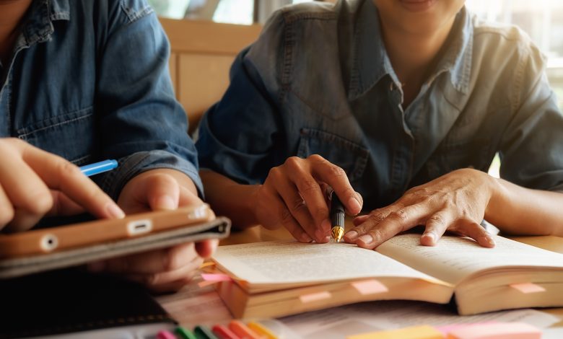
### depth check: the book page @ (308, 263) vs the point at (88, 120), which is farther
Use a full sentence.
Of the book page @ (308, 263) and the point at (88, 120), the one sitting further away is the point at (88, 120).

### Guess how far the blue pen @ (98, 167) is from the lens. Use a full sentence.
The camera sees the blue pen @ (98, 167) at a depth of 0.692 m.

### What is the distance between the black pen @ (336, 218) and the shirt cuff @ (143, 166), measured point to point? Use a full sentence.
The shirt cuff @ (143, 166) lies at a distance from the black pen @ (336, 218) of about 0.167 m.

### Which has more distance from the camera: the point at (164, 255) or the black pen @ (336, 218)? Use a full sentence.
Of the black pen @ (336, 218) and the point at (164, 255), the one with the larger depth is the black pen @ (336, 218).

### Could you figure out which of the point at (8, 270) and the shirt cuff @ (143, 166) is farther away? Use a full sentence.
Of the two, the point at (8, 270) and the shirt cuff @ (143, 166), the farther is the shirt cuff @ (143, 166).

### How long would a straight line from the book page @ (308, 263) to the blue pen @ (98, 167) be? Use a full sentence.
Between the book page @ (308, 263) and the blue pen @ (98, 167), the distance is 0.197 m.

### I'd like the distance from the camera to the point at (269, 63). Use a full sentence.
The distance from the camera to the point at (269, 63) is 0.950 m.

